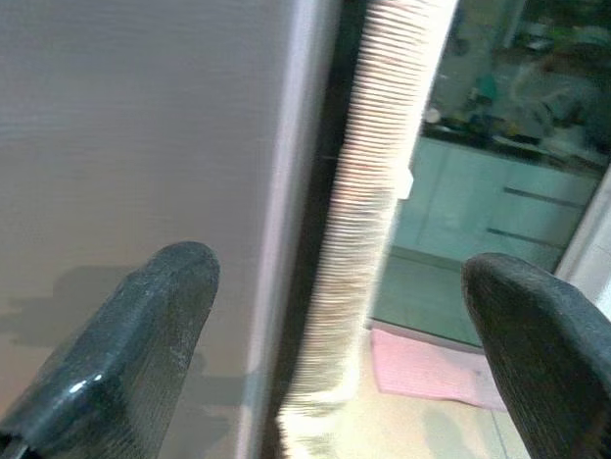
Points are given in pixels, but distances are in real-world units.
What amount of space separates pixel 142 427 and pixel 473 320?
75 mm

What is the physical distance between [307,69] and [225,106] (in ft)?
0.097

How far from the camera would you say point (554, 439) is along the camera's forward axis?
67 mm

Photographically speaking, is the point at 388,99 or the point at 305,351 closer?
the point at 388,99

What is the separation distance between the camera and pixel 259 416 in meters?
0.188

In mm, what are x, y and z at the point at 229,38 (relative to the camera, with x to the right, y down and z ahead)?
(-23, -58, 122)

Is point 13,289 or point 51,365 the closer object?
point 51,365

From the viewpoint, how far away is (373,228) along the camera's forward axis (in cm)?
14.6

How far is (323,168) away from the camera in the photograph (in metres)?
0.135

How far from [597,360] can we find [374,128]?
90 mm

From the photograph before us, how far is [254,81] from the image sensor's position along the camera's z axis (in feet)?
0.414

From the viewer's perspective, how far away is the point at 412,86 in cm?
12.5

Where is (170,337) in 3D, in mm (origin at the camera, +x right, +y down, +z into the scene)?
(-24, 20, 72)

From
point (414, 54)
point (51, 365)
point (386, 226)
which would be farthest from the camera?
point (386, 226)

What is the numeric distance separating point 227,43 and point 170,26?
1.8 cm

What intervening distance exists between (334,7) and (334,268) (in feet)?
0.284

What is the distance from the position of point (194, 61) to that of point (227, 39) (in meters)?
0.013

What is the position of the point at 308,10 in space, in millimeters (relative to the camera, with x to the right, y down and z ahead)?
(1, -64, 116)

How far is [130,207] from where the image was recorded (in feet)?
0.498

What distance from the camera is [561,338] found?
0.065 meters

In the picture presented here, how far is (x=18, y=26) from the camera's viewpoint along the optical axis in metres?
0.130

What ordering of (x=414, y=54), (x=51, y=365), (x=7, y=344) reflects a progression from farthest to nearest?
(x=7, y=344)
(x=414, y=54)
(x=51, y=365)

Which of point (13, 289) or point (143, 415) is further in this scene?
point (13, 289)
